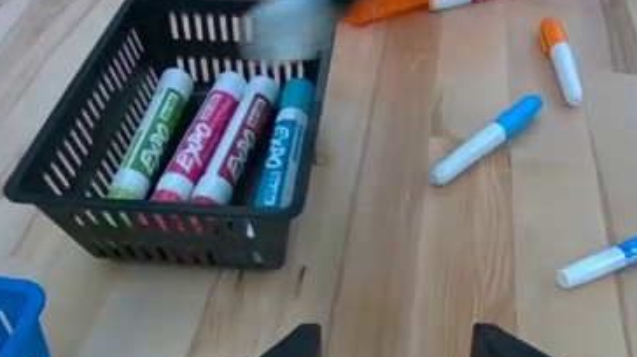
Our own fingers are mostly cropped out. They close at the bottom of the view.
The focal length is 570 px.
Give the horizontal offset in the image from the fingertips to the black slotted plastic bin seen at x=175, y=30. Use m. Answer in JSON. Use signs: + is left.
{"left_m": 0.105}

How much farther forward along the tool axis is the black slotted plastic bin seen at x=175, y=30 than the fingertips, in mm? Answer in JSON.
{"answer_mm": 234}

